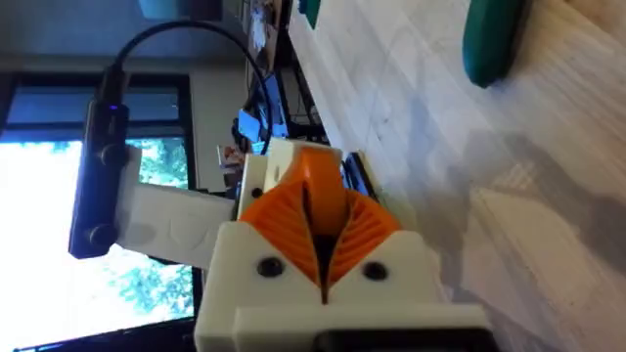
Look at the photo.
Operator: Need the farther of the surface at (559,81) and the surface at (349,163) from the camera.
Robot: surface at (349,163)
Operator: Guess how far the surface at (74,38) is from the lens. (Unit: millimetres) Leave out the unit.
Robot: 2062
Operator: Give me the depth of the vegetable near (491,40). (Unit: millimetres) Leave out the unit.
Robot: 249
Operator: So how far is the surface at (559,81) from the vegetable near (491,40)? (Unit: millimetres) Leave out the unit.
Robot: 52
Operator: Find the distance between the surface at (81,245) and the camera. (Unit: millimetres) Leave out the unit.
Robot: 263
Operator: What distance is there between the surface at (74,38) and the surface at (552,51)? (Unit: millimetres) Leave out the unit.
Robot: 2495
